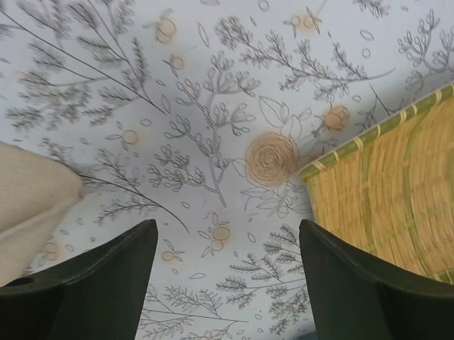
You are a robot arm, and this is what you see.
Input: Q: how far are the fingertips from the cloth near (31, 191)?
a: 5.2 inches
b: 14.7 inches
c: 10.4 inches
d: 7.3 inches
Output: a
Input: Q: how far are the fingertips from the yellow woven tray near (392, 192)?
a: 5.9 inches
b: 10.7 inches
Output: a
